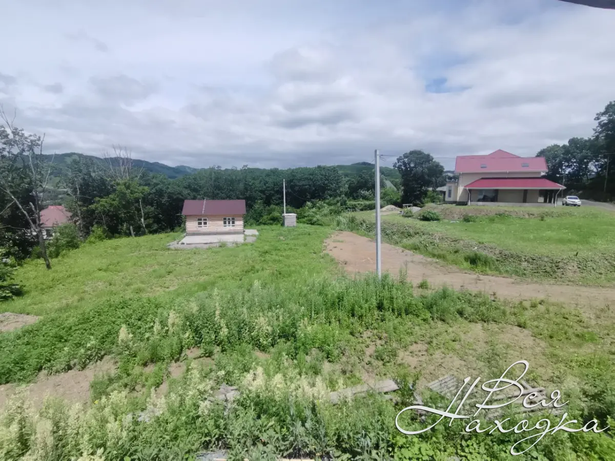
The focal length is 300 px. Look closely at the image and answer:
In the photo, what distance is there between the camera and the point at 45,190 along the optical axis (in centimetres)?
2003

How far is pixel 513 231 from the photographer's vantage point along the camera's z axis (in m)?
16.9

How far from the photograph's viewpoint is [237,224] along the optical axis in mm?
23500

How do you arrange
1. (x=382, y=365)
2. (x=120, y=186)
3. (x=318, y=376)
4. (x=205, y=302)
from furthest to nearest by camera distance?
1. (x=120, y=186)
2. (x=205, y=302)
3. (x=382, y=365)
4. (x=318, y=376)

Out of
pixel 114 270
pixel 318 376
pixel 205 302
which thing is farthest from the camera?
pixel 114 270

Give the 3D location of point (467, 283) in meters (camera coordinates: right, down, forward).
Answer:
(5.21, 1.71, 9.76)

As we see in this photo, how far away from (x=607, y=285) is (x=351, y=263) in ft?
27.4

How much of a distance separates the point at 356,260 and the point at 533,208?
16948 millimetres

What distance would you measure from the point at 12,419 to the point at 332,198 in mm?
36363

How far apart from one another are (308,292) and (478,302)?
431 cm

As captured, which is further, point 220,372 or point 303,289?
point 303,289

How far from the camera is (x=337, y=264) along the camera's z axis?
43.0 feet

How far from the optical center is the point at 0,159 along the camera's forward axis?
18.0m

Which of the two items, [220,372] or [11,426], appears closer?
[11,426]

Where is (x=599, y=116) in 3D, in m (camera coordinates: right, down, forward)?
(32.45, -12.68, 33.25)

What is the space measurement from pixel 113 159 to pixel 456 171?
35.6 m

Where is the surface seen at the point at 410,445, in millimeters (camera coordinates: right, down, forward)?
(1082, 2263, 3148)

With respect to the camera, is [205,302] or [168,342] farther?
[205,302]

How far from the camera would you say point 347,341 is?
6.00 meters

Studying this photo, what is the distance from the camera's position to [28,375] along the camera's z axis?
5340mm

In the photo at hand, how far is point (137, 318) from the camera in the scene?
272 inches

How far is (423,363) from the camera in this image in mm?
5270

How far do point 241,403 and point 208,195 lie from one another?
33441 mm
